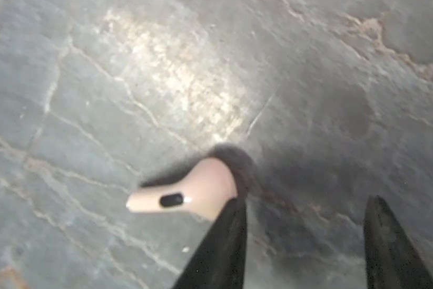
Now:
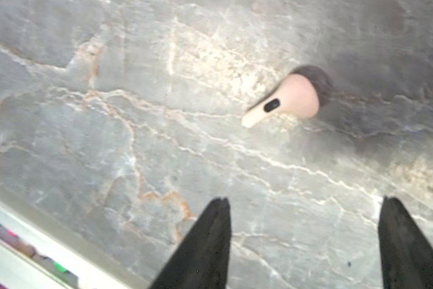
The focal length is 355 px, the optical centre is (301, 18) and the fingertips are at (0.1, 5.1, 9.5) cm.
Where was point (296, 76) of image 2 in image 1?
[215, 161]
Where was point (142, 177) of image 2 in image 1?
out of view
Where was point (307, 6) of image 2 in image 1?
[251, 73]
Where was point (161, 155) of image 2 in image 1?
[7, 216]
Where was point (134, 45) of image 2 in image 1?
[2, 59]
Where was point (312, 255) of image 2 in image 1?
out of view
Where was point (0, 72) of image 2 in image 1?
out of view
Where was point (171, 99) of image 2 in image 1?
[39, 146]
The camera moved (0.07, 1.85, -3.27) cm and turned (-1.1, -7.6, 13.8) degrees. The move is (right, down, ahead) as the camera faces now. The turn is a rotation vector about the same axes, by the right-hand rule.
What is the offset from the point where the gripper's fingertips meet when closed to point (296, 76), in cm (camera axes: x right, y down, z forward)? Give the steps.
Match in image 1: (215, 161)
Lens distortion: small
Without the rotation = (215, 161) rotated by (1.1, 7.6, -13.8) degrees = (298, 161)
Shift in y = 161 - 76 = 85 px
Pixels from centre = 161 - 18 = 143 px
Depth = (focal length * move down - pixels from centre * move ahead) / shift = (355 * 1.85 - 143 * (-3.27)) / 85 = (656.75 - (-467.61)) / 85 = 1124.36 / 85 = 13.2 cm
Right of the camera ≈ -0.2 cm
Down from the camera ≈ 2.0 cm
From the fingertips = (right, down, depth) - fingertips = (-0.2, 2.0, 13.2) - (0.1, 5.1, 9.5) = (-0.3, -3.1, 3.7) cm
Would closing now pinch that exact spot? no
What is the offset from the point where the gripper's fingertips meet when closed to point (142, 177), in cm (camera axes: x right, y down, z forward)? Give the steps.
Match in image 1: out of view, so can't triangulate
Depth ≈ 15.8 cm
Right of the camera ≈ -7.1 cm
Down from the camera ≈ 6.6 cm
From the fingertips = (right, down, depth) - fingertips = (-7.1, 6.6, 15.8) - (0.1, 5.1, 9.5) = (-7.2, 1.5, 6.3) cm
Would closing now pinch that exact spot? no
